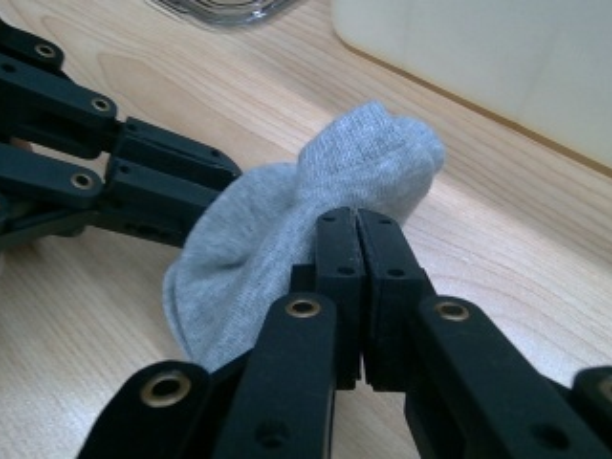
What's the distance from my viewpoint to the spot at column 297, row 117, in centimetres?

19 centimetres

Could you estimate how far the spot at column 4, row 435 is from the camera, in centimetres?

12 centimetres

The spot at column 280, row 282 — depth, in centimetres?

8 centimetres

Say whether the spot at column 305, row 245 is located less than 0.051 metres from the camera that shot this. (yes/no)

no

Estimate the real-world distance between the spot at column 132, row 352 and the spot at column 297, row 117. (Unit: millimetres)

117 millimetres

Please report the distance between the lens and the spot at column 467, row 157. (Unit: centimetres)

17 centimetres

